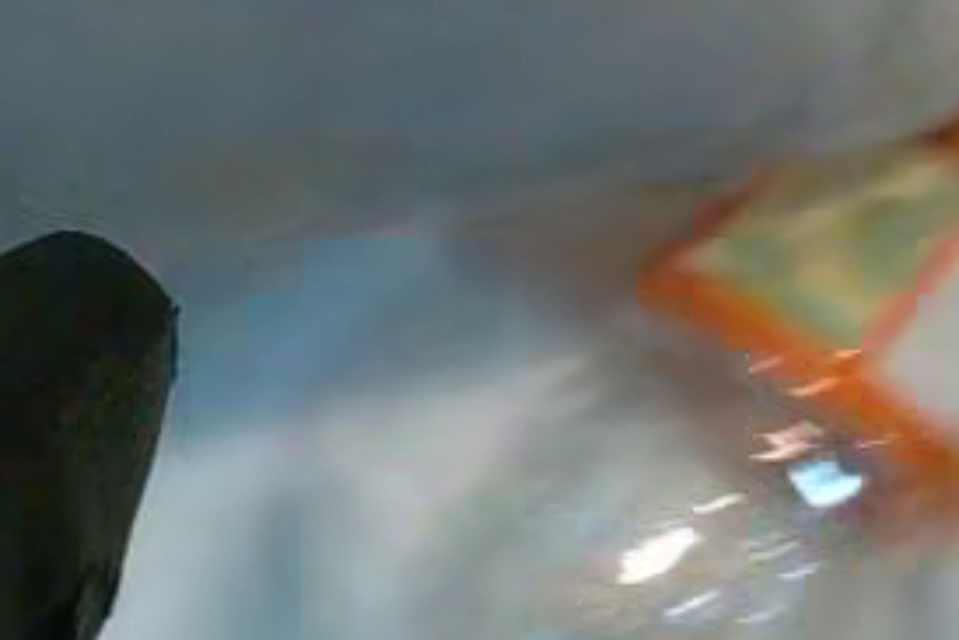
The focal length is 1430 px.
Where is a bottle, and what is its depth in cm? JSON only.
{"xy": [824, 372], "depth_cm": 16.2}
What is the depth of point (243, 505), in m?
0.190
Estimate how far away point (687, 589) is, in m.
0.189
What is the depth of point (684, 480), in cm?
19.0
